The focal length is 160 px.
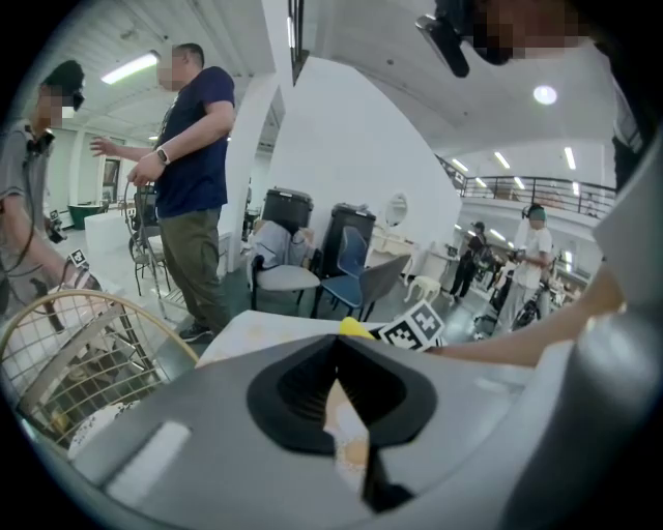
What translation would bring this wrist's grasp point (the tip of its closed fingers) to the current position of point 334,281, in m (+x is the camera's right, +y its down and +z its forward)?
(0.010, 0.131, 1.088)

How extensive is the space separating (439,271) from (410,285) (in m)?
1.192

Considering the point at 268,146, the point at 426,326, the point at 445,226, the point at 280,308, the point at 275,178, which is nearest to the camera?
the point at 426,326

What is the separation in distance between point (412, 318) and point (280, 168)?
8.235 feet

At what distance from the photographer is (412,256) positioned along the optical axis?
261.7 centimetres

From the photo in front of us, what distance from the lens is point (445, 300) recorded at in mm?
2506

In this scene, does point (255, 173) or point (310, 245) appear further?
point (255, 173)

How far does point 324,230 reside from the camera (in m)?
2.468

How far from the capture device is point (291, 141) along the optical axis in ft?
6.483

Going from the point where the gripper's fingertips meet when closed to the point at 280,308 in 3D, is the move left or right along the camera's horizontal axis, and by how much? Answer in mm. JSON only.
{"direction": "left", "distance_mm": 471}

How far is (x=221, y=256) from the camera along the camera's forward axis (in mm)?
1468

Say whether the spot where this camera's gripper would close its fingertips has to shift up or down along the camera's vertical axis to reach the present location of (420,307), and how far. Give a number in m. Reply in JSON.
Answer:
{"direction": "down", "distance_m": 0.035}

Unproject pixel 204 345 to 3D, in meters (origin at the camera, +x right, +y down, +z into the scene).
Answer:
(-0.843, 0.585, 0.782)

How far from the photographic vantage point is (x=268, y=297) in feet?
4.682

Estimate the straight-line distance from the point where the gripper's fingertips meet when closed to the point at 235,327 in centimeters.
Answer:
31.5

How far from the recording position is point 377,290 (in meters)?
0.931

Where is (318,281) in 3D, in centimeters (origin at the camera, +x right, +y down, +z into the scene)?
(-9.4, 16.8, 109.3)

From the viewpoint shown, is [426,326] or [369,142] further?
[369,142]

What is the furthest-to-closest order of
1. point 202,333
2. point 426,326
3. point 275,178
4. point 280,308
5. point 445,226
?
point 445,226
point 275,178
point 280,308
point 202,333
point 426,326

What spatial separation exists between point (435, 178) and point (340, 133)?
2.006 meters

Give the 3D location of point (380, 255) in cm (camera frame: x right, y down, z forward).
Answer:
(82.3, -3.8, 254.8)

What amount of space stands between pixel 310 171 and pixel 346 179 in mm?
574

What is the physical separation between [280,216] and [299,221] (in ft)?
0.743

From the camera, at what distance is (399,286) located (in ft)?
8.233

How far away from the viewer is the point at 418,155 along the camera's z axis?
2.340 metres

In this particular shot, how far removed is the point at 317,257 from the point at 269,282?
42.5 centimetres
